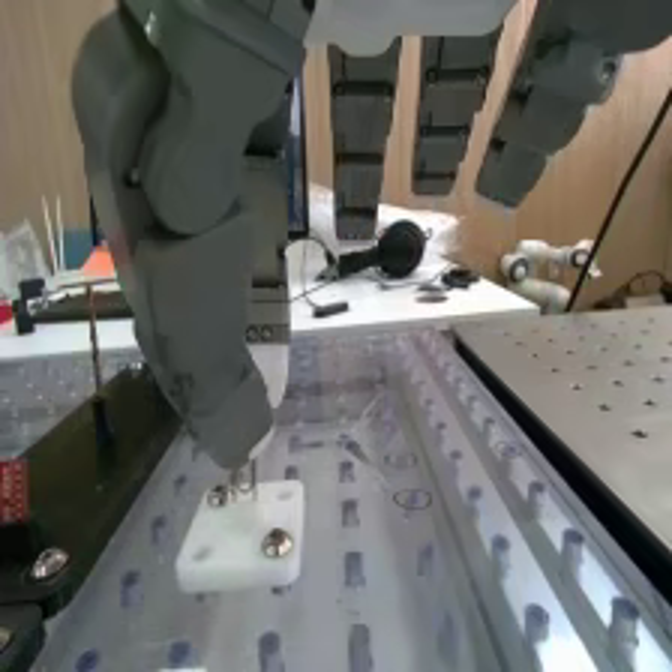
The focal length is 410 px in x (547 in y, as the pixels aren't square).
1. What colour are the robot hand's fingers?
Dark grey
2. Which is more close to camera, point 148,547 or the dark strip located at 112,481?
point 148,547
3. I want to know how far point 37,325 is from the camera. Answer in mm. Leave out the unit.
801
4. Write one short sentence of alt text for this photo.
A grey robotic hand reaches down to a small white block with screws on a clear perforated surface.
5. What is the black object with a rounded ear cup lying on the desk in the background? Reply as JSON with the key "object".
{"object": "headphones"}
